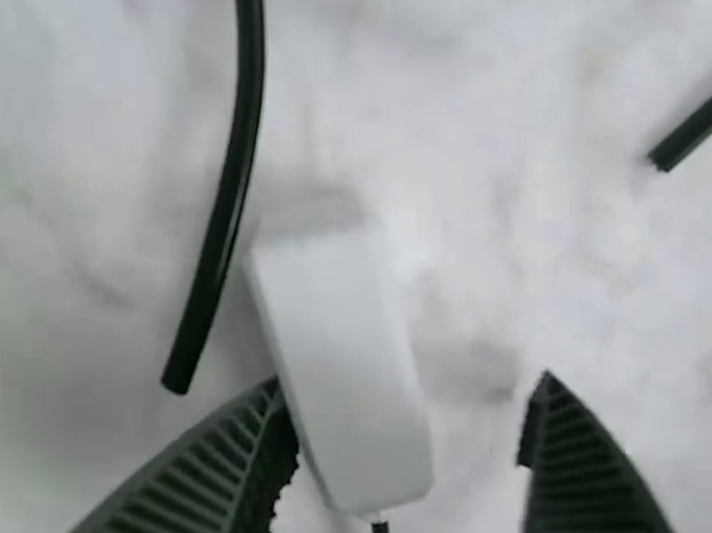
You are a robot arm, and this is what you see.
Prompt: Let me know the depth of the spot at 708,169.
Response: 116 millimetres.

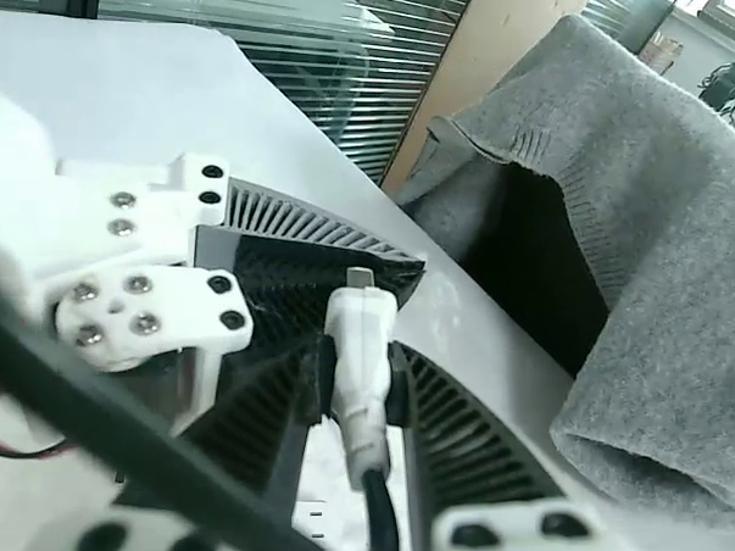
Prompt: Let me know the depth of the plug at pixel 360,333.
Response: 125 millimetres.

